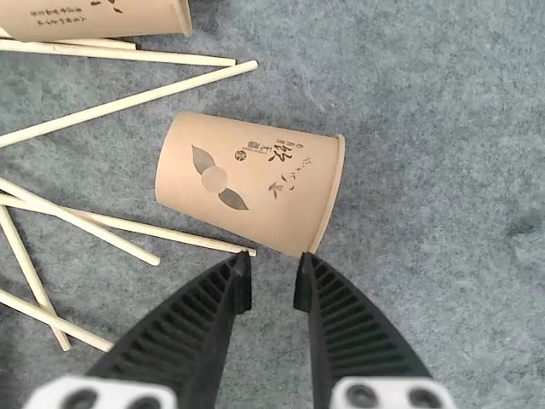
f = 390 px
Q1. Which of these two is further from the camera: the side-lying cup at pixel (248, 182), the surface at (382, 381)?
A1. The side-lying cup at pixel (248, 182)

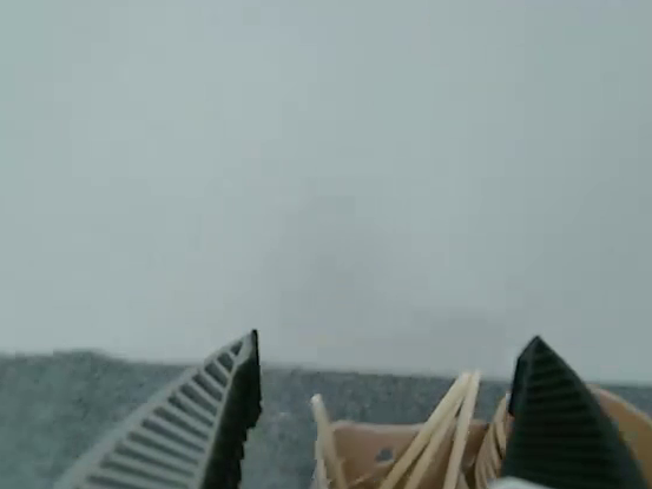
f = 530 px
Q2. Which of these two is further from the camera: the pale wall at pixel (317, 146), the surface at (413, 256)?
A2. The surface at (413, 256)

